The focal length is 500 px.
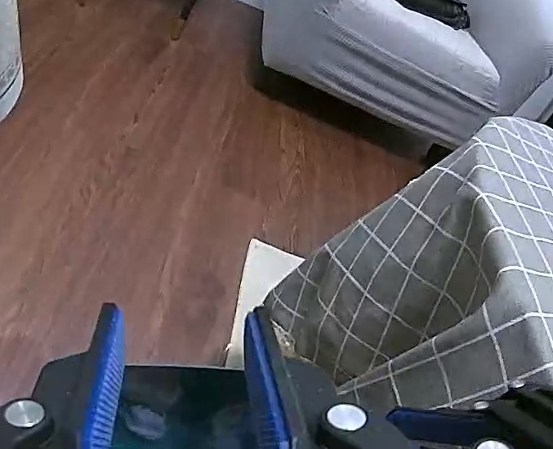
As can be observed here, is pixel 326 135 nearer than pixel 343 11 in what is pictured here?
No

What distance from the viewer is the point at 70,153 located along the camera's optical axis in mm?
891

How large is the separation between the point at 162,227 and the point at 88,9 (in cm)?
79.3

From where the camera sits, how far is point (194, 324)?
0.781 m

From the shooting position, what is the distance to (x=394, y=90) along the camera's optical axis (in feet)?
3.967

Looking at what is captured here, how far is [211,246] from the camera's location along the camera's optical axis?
0.900 m

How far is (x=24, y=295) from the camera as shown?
26.56 inches

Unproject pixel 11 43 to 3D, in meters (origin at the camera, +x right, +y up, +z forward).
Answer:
(-0.258, 0.180, 0.424)

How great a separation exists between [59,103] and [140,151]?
0.213m

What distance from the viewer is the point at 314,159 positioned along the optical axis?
1211 mm

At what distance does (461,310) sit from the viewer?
34.4 centimetres

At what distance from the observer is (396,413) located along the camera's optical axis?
0.784 feet

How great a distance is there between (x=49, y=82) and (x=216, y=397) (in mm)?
835

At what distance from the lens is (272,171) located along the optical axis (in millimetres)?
1118

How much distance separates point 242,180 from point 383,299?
68.2cm

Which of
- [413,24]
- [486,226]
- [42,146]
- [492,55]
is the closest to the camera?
[486,226]

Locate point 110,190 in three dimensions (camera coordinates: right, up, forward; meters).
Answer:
(-0.300, 0.061, 0.877)

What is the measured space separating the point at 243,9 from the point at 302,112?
1.869 feet

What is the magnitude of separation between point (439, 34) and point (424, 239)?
98.0 centimetres

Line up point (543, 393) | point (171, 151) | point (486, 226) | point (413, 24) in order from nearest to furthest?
point (543, 393), point (486, 226), point (171, 151), point (413, 24)

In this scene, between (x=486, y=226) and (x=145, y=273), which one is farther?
(x=145, y=273)

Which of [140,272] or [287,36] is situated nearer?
[140,272]

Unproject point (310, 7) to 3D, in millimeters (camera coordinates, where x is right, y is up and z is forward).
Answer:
(92, 492, 1078)
